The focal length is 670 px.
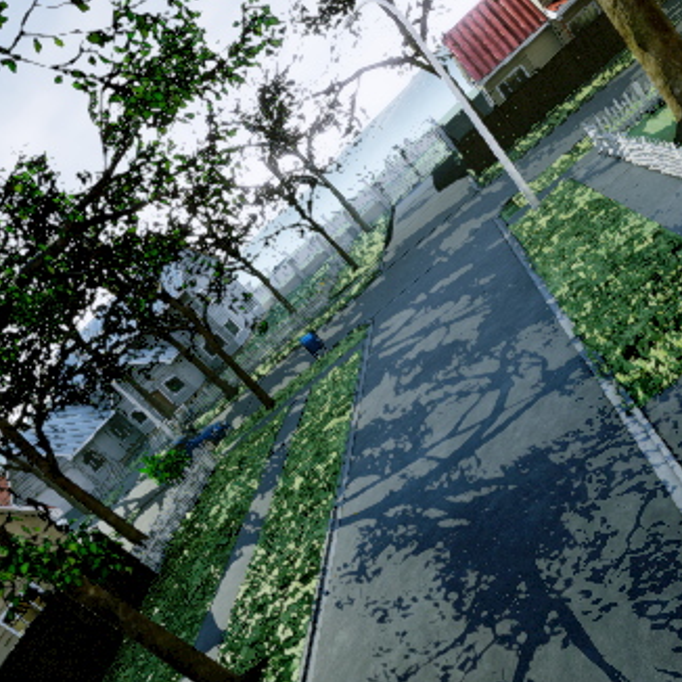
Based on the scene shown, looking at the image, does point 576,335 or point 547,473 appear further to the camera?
point 576,335

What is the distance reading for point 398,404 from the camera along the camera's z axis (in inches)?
730

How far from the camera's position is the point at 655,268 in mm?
12985

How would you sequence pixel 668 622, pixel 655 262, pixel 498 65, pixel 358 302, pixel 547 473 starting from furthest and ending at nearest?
1. pixel 498 65
2. pixel 358 302
3. pixel 655 262
4. pixel 547 473
5. pixel 668 622

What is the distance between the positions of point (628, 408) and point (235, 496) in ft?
51.1

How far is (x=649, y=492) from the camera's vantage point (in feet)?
27.2

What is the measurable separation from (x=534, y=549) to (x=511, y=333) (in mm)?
8196

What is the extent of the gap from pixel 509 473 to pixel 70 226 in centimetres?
784

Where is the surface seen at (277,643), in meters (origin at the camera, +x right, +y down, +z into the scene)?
(-1.22, 5.90, 12.56)

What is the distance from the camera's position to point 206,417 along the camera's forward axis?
43302 millimetres

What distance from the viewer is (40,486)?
5128 cm

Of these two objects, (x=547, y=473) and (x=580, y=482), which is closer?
(x=580, y=482)

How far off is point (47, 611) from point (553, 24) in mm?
40158

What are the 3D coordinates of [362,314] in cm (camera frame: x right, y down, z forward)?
(123, -107, 3249)

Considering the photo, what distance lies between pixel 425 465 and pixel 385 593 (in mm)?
3551

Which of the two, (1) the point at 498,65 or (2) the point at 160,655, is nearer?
(2) the point at 160,655

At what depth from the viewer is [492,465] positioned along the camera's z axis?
1194 centimetres

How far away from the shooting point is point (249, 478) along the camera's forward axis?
23450 millimetres

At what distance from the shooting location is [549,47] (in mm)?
42514

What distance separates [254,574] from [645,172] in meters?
14.8

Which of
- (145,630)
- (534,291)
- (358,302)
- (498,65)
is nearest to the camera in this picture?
(145,630)

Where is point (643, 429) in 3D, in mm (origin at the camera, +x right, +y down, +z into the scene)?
(4568, 1332, 9491)

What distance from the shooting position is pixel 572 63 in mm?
37336
